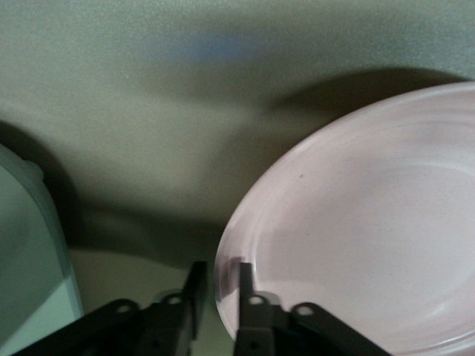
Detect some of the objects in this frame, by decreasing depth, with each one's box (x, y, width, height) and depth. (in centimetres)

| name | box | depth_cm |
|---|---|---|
| pink plate | [215, 83, 260, 273] | 14.8 |
| light green plastic container | [0, 145, 82, 211] | 13.1 |

